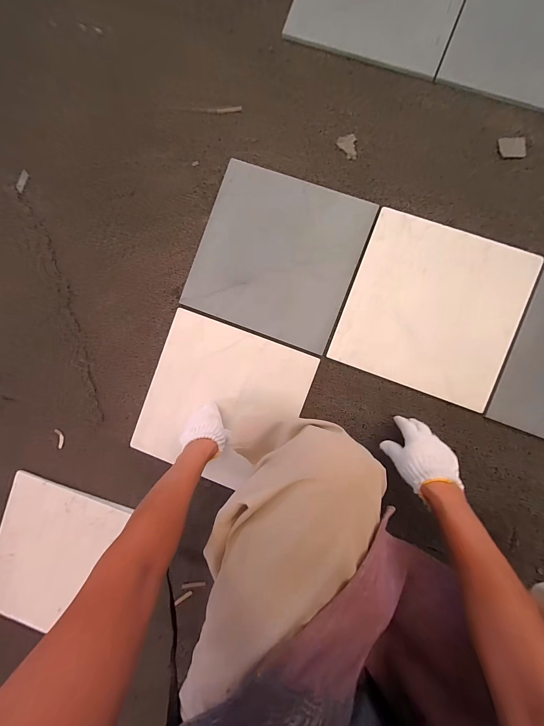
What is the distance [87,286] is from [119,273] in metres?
0.075

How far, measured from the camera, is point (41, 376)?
597mm

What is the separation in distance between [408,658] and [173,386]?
54.1 cm

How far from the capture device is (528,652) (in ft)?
0.790

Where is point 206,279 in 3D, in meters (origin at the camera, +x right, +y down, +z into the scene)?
(-0.129, -0.165, 0.575)

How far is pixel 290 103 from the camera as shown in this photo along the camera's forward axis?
0.587 metres

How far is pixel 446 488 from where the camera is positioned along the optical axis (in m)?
0.386

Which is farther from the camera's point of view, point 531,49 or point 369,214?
point 531,49

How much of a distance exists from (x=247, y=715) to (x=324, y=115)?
867 mm

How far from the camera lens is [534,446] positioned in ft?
1.745

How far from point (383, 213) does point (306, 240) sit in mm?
155

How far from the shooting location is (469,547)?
1.048 feet

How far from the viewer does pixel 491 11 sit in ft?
2.203

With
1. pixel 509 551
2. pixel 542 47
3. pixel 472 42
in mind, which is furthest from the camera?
pixel 472 42

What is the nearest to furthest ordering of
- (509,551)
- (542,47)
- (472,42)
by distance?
(509,551)
(542,47)
(472,42)

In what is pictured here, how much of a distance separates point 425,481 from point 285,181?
1.875ft

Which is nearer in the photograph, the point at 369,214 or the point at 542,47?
the point at 369,214

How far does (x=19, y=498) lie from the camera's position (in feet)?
1.966

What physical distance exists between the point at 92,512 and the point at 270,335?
0.523m

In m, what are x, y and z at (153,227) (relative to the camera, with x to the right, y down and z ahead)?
(-0.243, -0.275, 0.597)

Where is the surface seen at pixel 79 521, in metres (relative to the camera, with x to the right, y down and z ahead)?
(-0.402, 0.330, 0.594)

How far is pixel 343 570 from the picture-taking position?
0.819 ft
